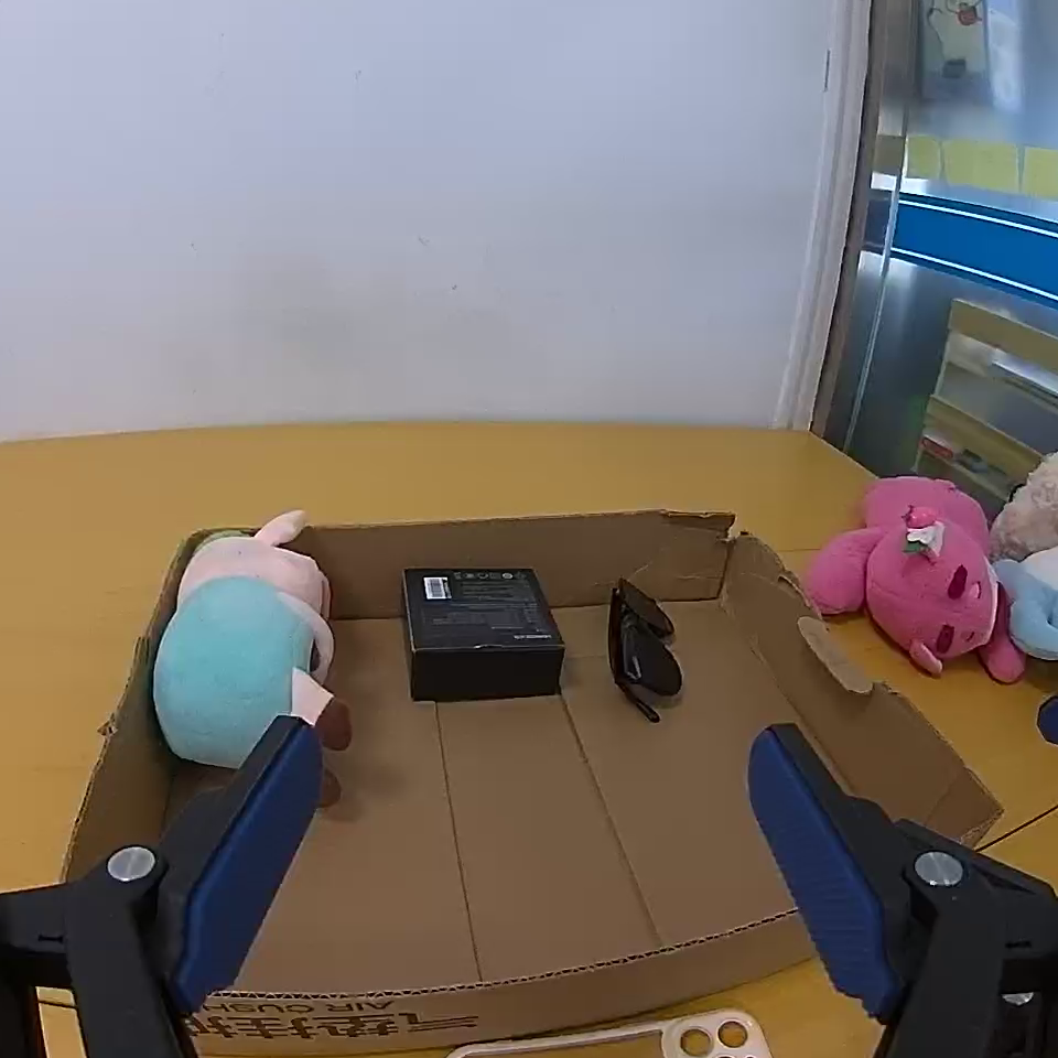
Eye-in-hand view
How wide is the black box at pixel [483, 635], so I know how far to open the claw, in cm? Answer in JSON.
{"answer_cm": 9.9}
The black box at pixel [483, 635] or the cardboard box at pixel [526, 864], which one's closer? Answer in JSON.
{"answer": "cardboard box"}
